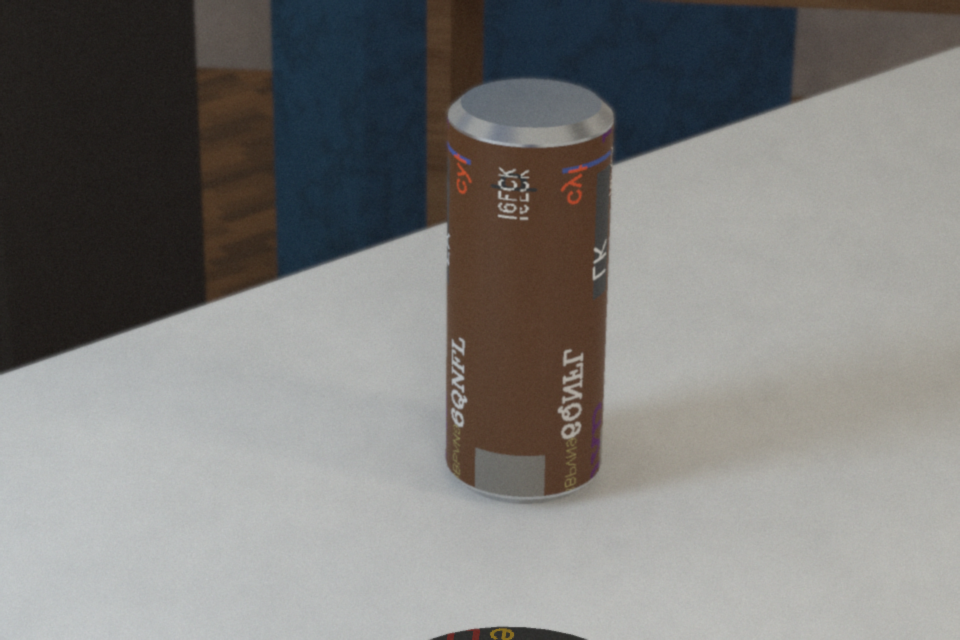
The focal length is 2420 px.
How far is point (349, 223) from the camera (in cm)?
246.9
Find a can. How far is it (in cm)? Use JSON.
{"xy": [527, 287], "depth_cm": 76.9}
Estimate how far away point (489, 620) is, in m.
0.74
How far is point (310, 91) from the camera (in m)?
2.46
